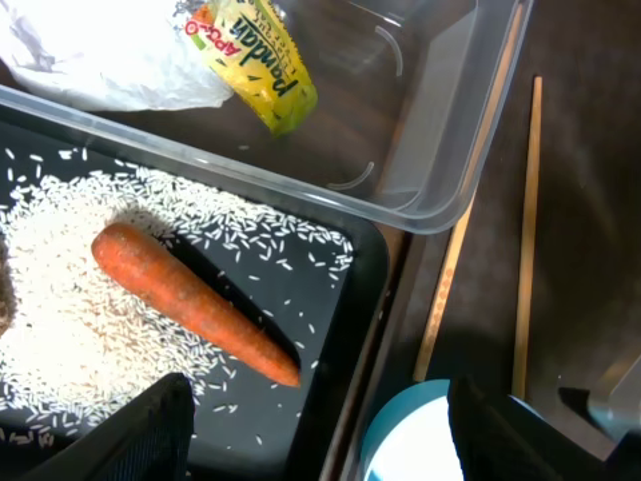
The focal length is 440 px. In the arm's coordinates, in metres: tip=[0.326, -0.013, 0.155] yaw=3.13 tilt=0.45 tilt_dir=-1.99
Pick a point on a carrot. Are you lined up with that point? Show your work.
Carrot: at (134, 259)
Spot straight below the gripper: (268, 285)
Gap right in the image ≈ -0.067 m
Gap up in the image ≈ 0.017 m
Image right, in the arm's axes = (cos(yaw), sin(yaw)) = (cos(3.13), sin(3.13)) = (-1.000, 0.012)
Image up, in the arm's axes = (-sin(yaw), cos(yaw)) = (-0.012, -1.000)
Move = gap right · image right + gap up · image up = -0.067 · (-1.000, 0.012) + 0.017 · (-0.012, -1.000) = (0.067, -0.018) m
New position = tip + move = (0.326, -0.013) + (0.067, -0.018) = (0.393, -0.031) m
Length of the move = √(0.067² + (-0.018)²) = 0.069 m
Lined up (within 0.02 m)? 0.069 ≥ 0.02, so no
